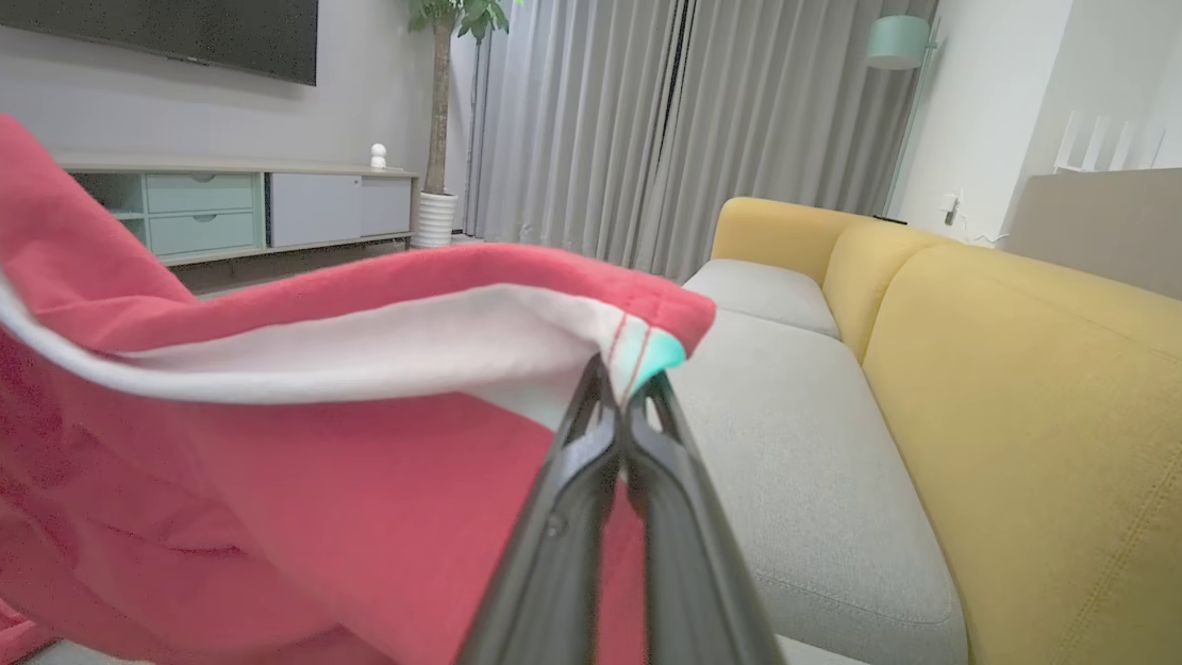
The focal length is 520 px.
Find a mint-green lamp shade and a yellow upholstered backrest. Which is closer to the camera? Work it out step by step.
Mint-green lamp shade: at (899, 38), depth: about 262.2 cm
Yellow upholstered backrest: at (1088, 402), depth: about 51.3 cm
Comparison: 51.3 < 262.2
Closer: yellow upholstered backrest
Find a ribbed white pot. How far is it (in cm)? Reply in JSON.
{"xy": [435, 203], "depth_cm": 328.8}
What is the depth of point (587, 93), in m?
3.688
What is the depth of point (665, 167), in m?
3.650
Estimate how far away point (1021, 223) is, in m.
1.454
